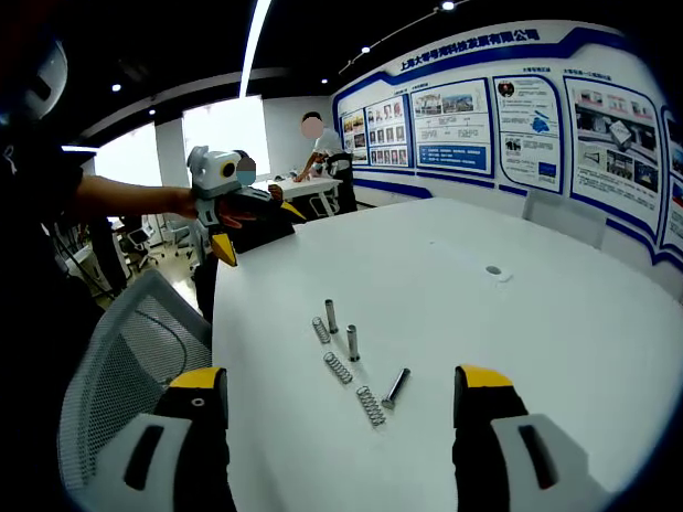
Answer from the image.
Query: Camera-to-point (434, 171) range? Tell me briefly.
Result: The depth of point (434, 171) is 260.2 cm.
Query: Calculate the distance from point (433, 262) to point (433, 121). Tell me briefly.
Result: From point (433, 262) to point (433, 121) it is 255.8 cm.
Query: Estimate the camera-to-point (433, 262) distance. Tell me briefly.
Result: Point (433, 262) lies at roughly 53.9 cm from the camera.
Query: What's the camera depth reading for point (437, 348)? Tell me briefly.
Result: Measured from the camera, point (437, 348) is 29.6 cm away.
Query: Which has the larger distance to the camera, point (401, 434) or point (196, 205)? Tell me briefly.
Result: Given point (401, 434) and point (196, 205), the farther one from the lens is point (196, 205).
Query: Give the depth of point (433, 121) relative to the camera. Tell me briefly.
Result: Looking through the camera, point (433, 121) is about 230.8 cm away.
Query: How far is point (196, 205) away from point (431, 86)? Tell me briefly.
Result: A straight line from point (196, 205) to point (431, 86) would be 294.6 cm long.
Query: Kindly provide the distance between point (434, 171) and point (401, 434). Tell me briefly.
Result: The distance of point (434, 171) from point (401, 434) is about 292.4 cm.
